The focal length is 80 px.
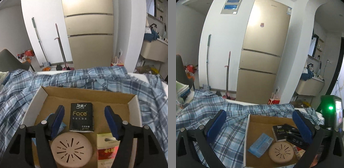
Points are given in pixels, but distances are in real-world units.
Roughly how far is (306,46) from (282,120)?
4.123 feet

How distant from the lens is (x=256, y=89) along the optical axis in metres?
1.14

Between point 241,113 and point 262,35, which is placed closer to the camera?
point 241,113

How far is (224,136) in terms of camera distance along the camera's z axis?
18.8 cm

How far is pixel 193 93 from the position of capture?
1.031 feet

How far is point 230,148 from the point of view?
0.16 metres

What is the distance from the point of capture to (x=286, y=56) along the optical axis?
135.4cm

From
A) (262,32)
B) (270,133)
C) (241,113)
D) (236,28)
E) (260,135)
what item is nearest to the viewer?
(260,135)

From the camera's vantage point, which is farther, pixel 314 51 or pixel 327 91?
pixel 314 51

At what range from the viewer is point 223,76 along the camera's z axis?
1480 mm

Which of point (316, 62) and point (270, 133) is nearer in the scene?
point (270, 133)

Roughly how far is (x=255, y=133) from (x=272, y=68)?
0.91 metres

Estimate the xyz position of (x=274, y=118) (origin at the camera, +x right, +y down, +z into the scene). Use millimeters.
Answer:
(55, 131, 275)

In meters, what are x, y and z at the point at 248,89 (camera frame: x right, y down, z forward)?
(-0.163, 0.070, 1.114)

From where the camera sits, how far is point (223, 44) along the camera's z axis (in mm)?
1214

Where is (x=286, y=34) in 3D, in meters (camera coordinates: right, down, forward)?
(0.339, -0.655, 0.852)

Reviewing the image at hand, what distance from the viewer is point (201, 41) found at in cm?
106.4

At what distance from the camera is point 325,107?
0.10 m

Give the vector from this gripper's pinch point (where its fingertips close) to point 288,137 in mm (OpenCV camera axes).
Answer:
(62, 75, 5)

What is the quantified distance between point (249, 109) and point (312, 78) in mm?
1409

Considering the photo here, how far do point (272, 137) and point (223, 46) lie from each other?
1510 millimetres

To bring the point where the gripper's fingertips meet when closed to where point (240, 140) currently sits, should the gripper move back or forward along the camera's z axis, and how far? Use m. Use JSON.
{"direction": "forward", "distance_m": 0.065}

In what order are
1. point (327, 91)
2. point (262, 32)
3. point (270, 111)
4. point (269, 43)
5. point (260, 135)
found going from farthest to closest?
point (327, 91)
point (269, 43)
point (262, 32)
point (270, 111)
point (260, 135)

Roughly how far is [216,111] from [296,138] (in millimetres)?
293

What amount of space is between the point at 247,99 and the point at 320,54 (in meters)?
2.11

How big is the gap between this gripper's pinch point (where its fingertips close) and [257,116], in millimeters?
156

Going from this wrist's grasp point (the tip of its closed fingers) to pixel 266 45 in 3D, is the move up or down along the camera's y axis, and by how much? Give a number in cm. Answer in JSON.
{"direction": "up", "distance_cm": 51.6}
